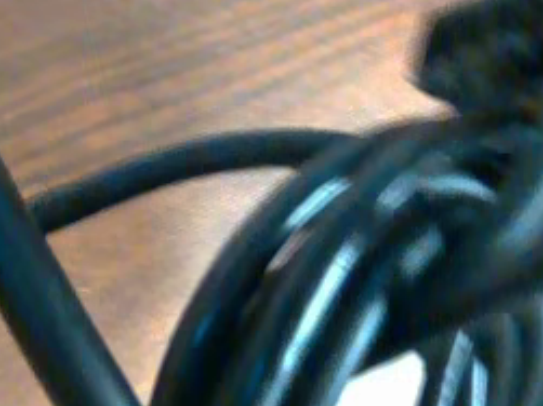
Which has the larger depth value, point (373, 242) or point (109, 402)? Format: JSON
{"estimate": "point (373, 242)"}
Point (256, 26) or point (457, 158): which one is nearer the camera? Format: JSON
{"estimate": "point (457, 158)"}
whats closer to the camera point (204, 50) or point (18, 113)
Format: JSON
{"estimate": "point (18, 113)"}
